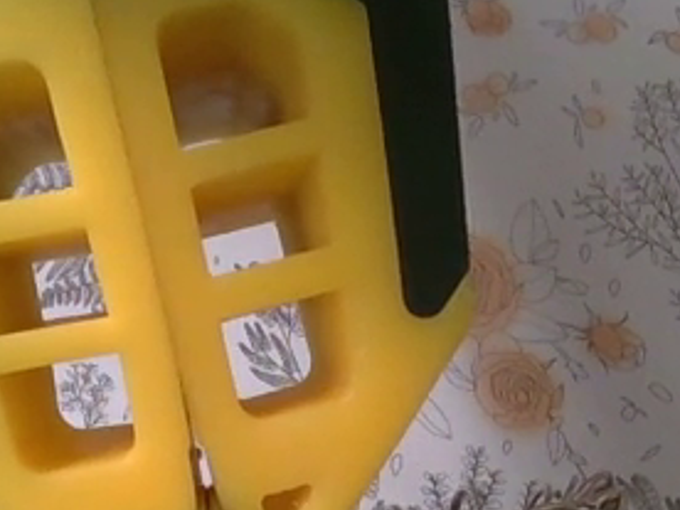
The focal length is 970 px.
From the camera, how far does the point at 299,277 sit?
3.26 inches

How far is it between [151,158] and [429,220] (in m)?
0.024

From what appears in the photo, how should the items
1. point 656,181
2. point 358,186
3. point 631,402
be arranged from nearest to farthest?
point 358,186 → point 631,402 → point 656,181

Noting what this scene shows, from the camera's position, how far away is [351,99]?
79 mm

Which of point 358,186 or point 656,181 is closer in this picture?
point 358,186

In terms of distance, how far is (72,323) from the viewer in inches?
3.10

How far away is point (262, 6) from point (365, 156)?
0.048ft

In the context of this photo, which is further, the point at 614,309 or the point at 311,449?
the point at 614,309

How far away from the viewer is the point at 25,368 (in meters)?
0.078

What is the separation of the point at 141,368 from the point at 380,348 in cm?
2.1

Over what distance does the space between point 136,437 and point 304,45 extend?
0.117 feet

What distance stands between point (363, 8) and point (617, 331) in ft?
0.927

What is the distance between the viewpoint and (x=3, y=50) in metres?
0.071

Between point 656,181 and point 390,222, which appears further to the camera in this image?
point 656,181

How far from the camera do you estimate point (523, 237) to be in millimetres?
352

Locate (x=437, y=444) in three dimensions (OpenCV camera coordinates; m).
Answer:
(0.031, 0.062, 0.313)

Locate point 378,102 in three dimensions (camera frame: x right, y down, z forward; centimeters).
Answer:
(0.3, -1.2, 7.9)

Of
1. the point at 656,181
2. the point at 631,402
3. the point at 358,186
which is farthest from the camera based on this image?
the point at 656,181

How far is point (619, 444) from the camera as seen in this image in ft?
1.055

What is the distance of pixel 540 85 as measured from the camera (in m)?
0.384

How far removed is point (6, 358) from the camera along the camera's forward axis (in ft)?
0.253

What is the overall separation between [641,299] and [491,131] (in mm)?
81

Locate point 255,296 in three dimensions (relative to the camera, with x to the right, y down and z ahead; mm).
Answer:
(-7, 4, 81)
